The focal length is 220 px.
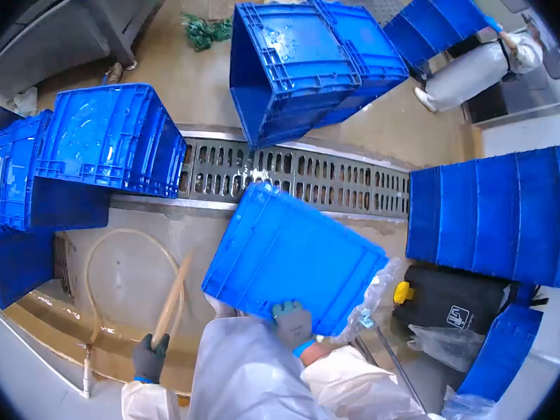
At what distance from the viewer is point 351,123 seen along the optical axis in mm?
1119

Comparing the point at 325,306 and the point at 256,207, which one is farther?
the point at 325,306

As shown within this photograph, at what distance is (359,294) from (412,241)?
0.943 meters

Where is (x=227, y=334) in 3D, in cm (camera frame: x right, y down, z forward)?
(-16.5, 39.4, 58.1)

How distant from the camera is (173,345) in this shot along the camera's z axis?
84.2cm

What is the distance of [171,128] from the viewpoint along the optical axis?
650 millimetres

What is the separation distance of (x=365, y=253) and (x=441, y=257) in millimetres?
834

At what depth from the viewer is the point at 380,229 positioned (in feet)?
3.863

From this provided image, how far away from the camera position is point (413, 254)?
1.167m

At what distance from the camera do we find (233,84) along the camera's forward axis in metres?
0.933

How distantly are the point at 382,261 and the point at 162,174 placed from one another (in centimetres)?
74.4

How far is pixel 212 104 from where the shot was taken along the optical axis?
93.6cm

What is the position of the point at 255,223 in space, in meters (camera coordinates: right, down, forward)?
(-0.048, 0.027, 0.423)

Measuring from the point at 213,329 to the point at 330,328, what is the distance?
1.309ft

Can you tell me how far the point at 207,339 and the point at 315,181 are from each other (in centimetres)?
87.6

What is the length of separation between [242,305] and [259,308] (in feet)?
0.130

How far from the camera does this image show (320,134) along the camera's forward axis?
1.085 metres

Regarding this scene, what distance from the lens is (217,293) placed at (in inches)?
16.86

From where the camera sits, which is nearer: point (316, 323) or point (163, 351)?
point (163, 351)

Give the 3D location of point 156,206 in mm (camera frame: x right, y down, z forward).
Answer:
(-581, -16, 896)
